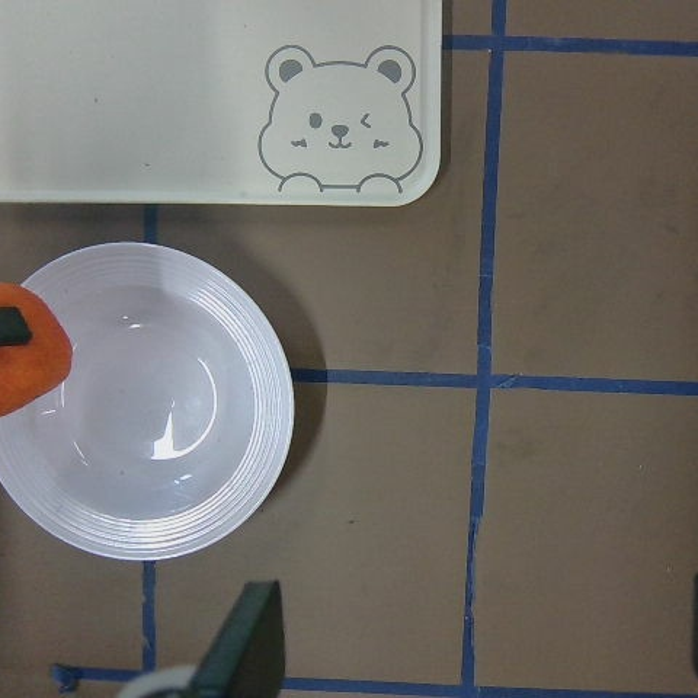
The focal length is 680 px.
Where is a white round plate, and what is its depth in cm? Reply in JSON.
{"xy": [154, 451], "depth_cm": 49.8}
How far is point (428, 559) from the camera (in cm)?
50.7
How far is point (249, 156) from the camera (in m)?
0.48
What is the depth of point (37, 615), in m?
0.52
